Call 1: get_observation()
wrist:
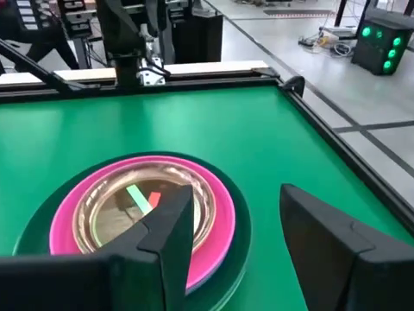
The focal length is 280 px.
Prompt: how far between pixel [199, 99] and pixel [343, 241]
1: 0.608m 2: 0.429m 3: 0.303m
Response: 1

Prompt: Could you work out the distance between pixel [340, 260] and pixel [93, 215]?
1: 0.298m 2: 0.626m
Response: 1

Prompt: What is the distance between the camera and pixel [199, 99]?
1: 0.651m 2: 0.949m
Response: 1

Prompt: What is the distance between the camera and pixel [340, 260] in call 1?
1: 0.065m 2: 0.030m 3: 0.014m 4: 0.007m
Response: 1

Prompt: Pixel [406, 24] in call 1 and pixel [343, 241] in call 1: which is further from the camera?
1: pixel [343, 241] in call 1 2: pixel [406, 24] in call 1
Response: 2

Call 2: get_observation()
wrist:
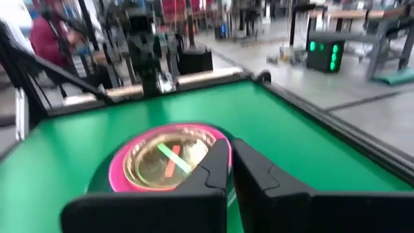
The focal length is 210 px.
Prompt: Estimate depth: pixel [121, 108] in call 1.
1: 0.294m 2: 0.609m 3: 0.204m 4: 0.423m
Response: 2

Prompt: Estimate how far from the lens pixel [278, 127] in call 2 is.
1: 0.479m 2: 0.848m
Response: 1

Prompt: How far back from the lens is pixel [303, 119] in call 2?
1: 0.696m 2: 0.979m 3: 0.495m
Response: 3

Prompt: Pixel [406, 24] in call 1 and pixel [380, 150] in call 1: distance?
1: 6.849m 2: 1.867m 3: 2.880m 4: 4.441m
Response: 2

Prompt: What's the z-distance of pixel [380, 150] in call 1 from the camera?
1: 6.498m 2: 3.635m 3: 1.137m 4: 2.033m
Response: 4

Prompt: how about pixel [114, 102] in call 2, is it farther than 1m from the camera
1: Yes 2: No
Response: 2

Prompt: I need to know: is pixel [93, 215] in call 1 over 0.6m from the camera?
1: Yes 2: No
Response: 2

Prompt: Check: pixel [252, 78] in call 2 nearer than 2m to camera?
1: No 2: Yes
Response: 2

